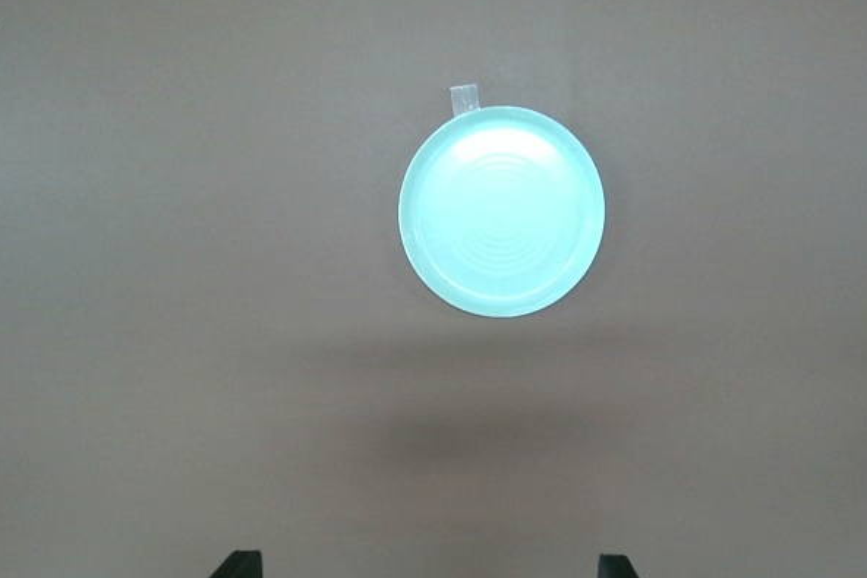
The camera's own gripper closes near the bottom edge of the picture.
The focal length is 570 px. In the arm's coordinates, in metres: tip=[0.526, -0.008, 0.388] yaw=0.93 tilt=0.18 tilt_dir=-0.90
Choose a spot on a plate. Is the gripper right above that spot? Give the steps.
Plate: at (500, 205)
Spot straight below the gripper: (475, 311)
Gap right in the picture: about 0.025 m
Gap up in the picture: about 0.097 m
Picture right, in the arm's axes = (cos(yaw), sin(yaw)) = (cos(0.93), sin(0.93)) = (0.598, 0.802)
Picture up, in the arm's axes = (-sin(yaw), cos(yaw)) = (-0.802, 0.598)
Move = gap right * picture right + gap up * picture up = 0.025 * (0.598, 0.802) + 0.097 * (-0.802, 0.598) = (-0.063, 0.078) m
Target = tip + move = (0.526, -0.008) + (-0.063, 0.078) = (0.463, 0.070) m
Distance to move = sqrt((-0.063)^2 + 0.078^2) = 0.100 m
Lined up (within 0.02 m)? 0.100 >= 0.02, so no
